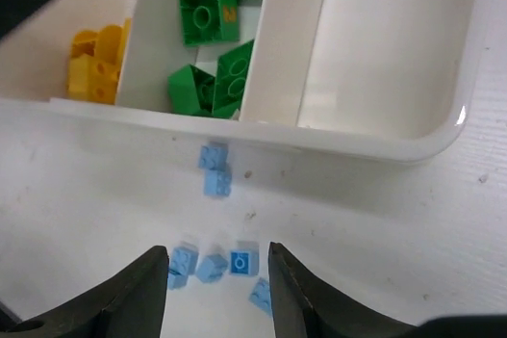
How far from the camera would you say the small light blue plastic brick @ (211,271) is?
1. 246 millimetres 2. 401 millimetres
1. 246 millimetres
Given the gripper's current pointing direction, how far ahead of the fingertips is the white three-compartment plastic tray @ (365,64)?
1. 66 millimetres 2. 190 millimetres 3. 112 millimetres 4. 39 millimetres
3. 112 millimetres
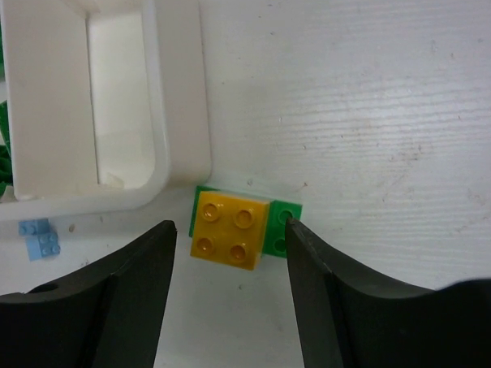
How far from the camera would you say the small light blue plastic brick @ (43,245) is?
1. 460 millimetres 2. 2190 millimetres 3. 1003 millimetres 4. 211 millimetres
4. 211 millimetres
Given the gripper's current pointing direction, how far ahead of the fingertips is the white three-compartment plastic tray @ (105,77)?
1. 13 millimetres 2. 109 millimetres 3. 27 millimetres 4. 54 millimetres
2. 109 millimetres
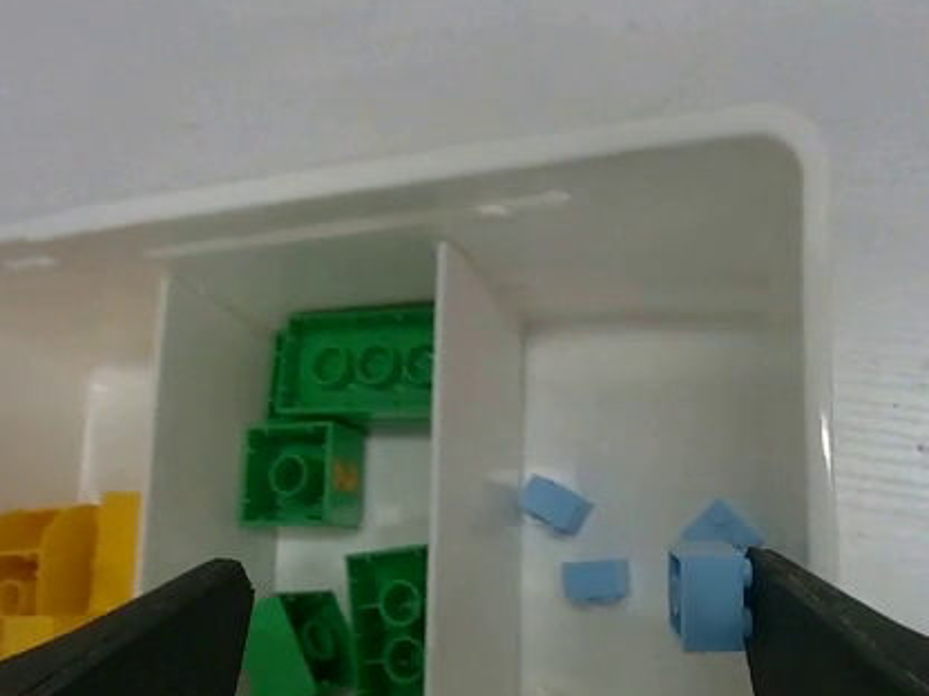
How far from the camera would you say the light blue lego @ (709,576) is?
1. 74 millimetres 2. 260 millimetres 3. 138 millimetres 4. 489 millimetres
3. 138 millimetres
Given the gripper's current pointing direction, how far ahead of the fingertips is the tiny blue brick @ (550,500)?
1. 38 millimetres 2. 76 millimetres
2. 76 millimetres
